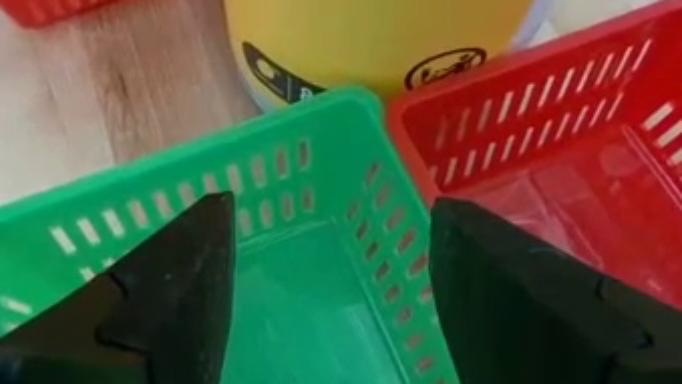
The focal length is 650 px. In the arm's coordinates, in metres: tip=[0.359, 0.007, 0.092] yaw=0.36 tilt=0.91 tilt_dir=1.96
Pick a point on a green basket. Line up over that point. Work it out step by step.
Green basket: at (338, 362)
Spot straight below the gripper: (317, 343)
Offset right in the picture: about 0.006 m
Offset up in the picture: about -0.006 m
Picture right, in the arm's axes = (cos(yaw), sin(yaw)) = (cos(0.36), sin(0.36)) = (0.936, 0.352)
Picture up, in the arm's axes = (-sin(yaw), cos(yaw)) = (-0.352, 0.936)
Move = offset right * picture right + offset up * picture up = 0.006 * (0.936, 0.352) + (-0.006) * (-0.352, 0.936) = (0.008, -0.004) m
Target = tip + move = (0.359, 0.007) + (0.008, -0.004) = (0.367, 0.003) m
Length of the move = sqrt(0.008^2 + (-0.004)^2) = 0.009 m
Lined up before moving (within 0.02 m)? 0.009 < 0.02, so yes
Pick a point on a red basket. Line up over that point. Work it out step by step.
Red basket: at (646, 135)
Spot straight below the gripper: (317, 343)
Offset right in the picture: about 0.116 m
Offset up in the picture: about 0.067 m
Picture right, in the arm's axes = (cos(yaw), sin(yaw)) = (cos(0.36), sin(0.36)) = (0.936, 0.352)
Picture up, in the arm's axes = (-sin(yaw), cos(yaw)) = (-0.352, 0.936)
Move = offset right * picture right + offset up * picture up = 0.116 * (0.936, 0.352) + 0.067 * (-0.352, 0.936) = (0.085, 0.104) m
Target = tip + move = (0.359, 0.007) + (0.085, 0.104) = (0.444, 0.111) m
Length of the move = sqrt(0.085^2 + 0.104^2) = 0.134 m
Lined up before moving (within 0.02 m)? 0.134 >= 0.02, so no
